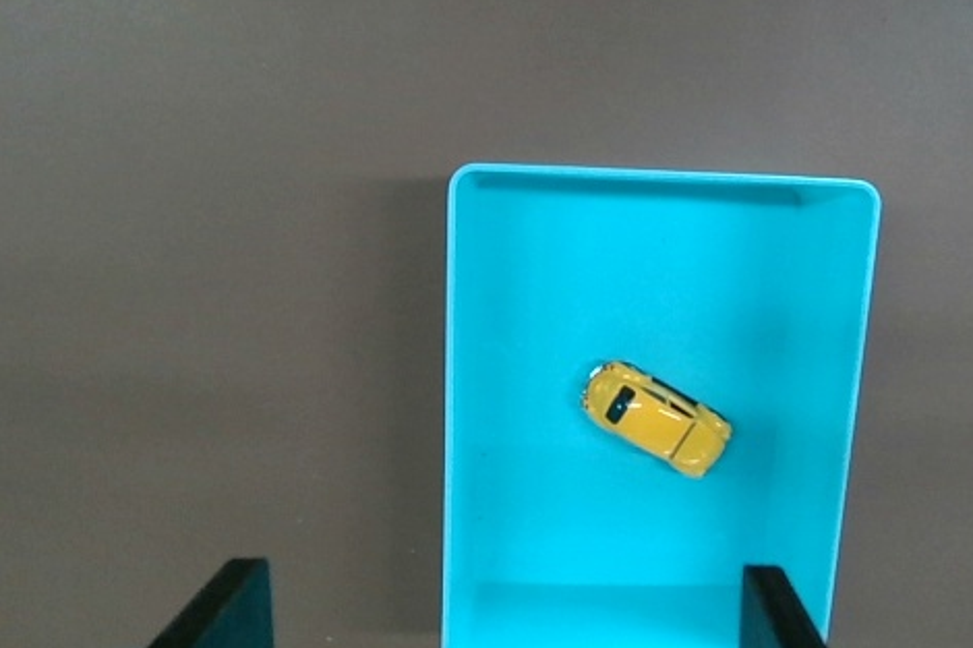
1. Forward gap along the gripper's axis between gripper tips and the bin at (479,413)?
39.5 cm
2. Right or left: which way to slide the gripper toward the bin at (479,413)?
left
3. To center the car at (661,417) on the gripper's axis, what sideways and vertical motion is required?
7.8 cm right, 6.8 cm down
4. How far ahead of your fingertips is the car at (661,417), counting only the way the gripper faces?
36.8 cm
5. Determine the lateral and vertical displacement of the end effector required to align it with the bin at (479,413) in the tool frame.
4.6 cm left, 7.2 cm down
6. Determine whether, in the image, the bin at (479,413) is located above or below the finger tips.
above
